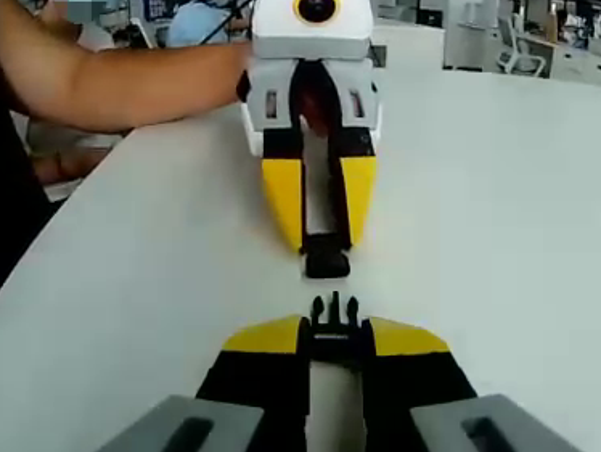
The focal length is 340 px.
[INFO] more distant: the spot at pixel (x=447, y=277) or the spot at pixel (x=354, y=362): The spot at pixel (x=447, y=277)
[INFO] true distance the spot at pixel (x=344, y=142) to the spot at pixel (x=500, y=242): 108 mm
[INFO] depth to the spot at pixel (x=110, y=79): 301 mm
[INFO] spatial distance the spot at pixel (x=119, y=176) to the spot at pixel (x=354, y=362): 247 mm
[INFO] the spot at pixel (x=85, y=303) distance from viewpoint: 150 mm
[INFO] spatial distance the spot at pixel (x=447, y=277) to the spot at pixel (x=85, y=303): 185 mm
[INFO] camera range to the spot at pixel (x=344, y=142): 187 mm
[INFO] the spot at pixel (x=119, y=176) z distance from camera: 267 mm
